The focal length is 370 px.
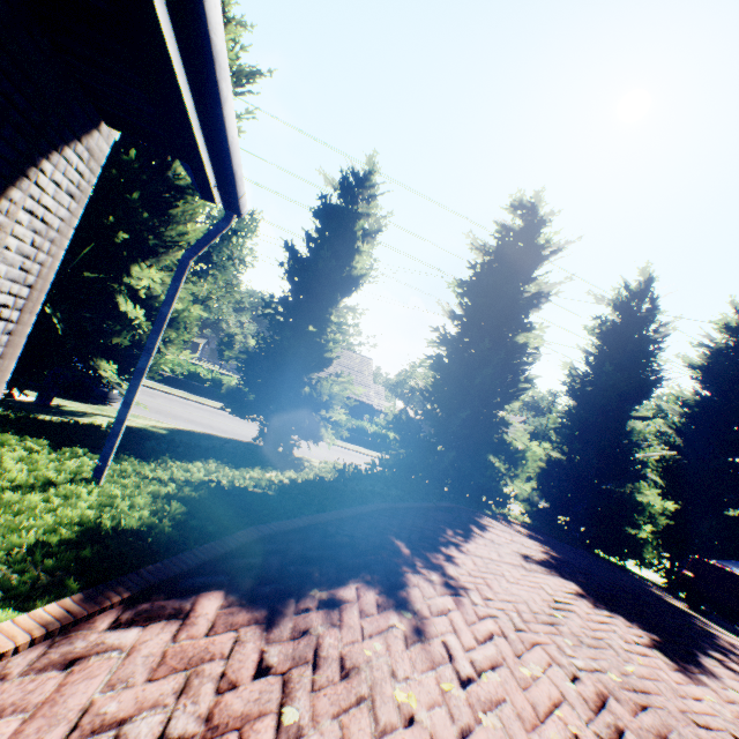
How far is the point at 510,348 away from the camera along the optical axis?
442 inches

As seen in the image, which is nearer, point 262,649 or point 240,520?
point 262,649

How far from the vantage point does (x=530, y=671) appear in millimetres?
2871

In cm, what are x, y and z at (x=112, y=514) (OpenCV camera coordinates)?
(-216, 122, 310)

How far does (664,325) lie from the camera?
12.9 meters

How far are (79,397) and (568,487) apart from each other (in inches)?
711

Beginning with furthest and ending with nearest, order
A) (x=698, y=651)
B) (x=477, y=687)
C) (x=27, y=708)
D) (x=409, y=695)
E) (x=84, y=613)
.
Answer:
1. (x=698, y=651)
2. (x=477, y=687)
3. (x=409, y=695)
4. (x=84, y=613)
5. (x=27, y=708)

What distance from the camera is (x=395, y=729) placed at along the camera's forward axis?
2006mm

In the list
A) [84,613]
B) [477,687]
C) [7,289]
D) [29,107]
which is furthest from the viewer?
[7,289]

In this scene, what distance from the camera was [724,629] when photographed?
7277mm

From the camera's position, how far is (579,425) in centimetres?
1353

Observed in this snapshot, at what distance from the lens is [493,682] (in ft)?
8.61

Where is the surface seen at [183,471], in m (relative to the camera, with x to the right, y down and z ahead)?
(-2.85, 1.56, 5.66)

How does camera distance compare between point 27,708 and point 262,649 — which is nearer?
point 27,708

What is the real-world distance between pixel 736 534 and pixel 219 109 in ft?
65.2

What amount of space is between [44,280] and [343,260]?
8.05 metres

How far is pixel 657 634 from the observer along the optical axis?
4688 millimetres

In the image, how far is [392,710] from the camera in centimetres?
212

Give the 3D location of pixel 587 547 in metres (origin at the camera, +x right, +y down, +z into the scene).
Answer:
(6.95, 5.70, 11.80)

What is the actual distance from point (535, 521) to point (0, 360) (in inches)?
526

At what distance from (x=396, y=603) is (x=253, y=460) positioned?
5.91 metres

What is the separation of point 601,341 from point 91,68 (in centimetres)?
1602
